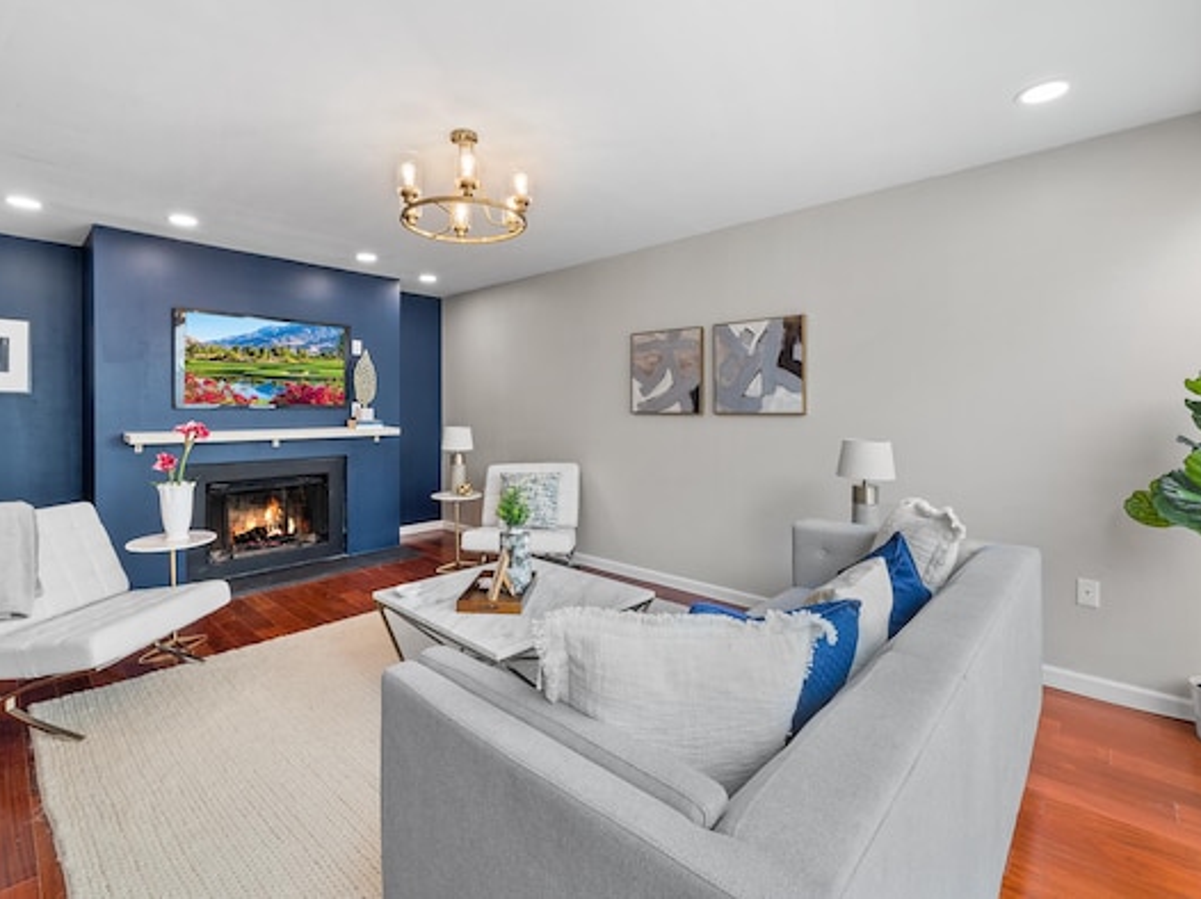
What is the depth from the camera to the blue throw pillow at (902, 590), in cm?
173.2
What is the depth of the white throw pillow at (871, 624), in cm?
148.2
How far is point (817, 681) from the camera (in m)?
1.173
